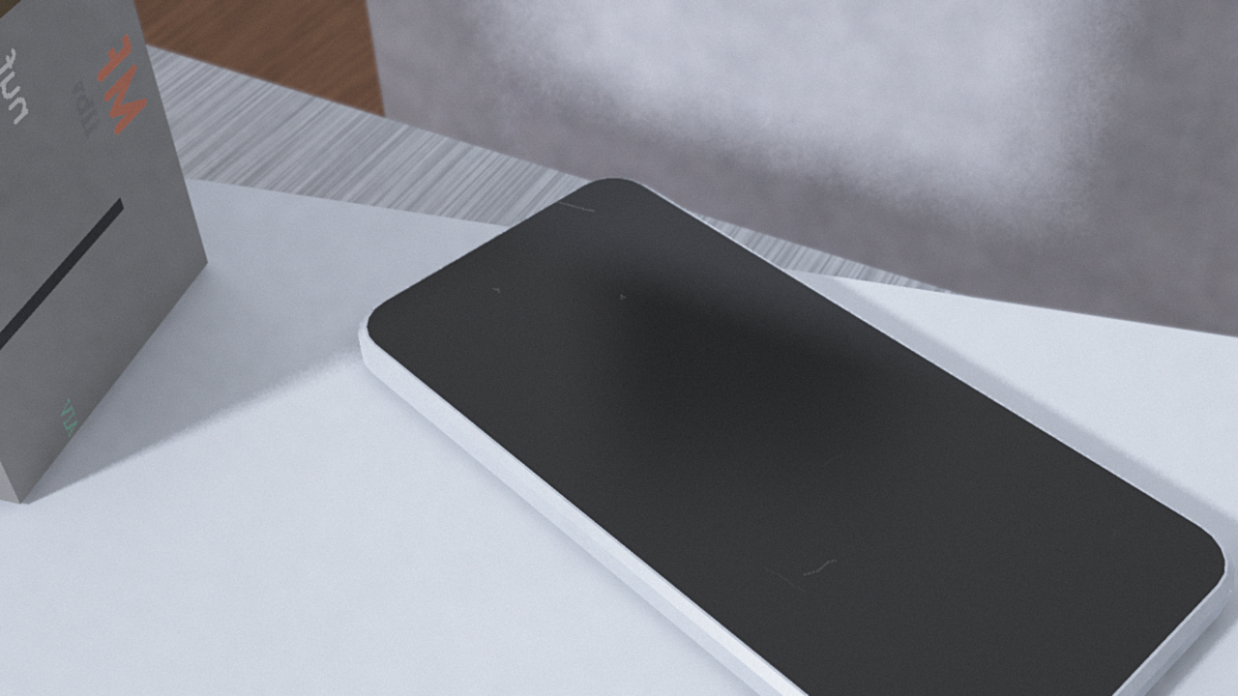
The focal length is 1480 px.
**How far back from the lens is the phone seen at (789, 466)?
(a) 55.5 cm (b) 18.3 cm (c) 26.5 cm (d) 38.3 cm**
c

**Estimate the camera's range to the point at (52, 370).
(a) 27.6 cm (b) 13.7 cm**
a

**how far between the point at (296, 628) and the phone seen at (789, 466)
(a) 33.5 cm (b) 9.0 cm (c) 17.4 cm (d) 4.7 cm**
b

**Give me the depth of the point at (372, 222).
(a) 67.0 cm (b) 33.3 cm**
b

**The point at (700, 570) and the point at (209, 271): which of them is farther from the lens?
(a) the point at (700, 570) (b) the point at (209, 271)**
b

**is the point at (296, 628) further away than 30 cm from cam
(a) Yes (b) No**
b

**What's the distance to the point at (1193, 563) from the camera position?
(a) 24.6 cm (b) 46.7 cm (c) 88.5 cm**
a

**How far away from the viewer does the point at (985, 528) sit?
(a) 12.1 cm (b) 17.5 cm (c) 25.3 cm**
c

